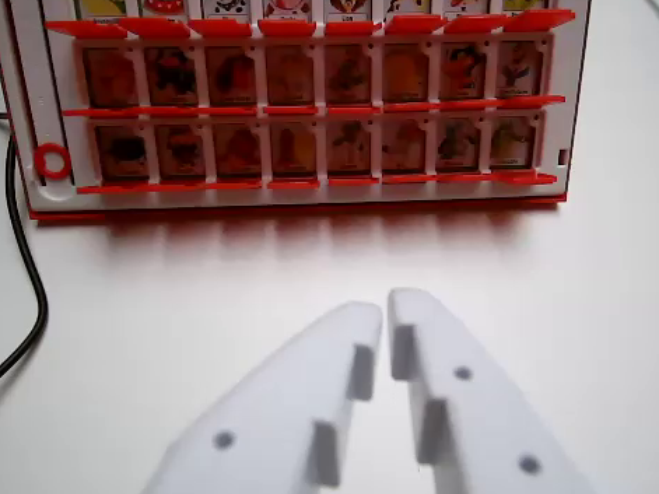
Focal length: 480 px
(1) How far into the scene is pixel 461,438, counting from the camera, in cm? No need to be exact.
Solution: 6
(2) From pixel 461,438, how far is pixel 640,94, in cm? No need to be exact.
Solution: 37
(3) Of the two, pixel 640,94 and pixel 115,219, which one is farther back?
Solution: pixel 640,94
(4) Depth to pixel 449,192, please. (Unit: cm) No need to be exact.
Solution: 28
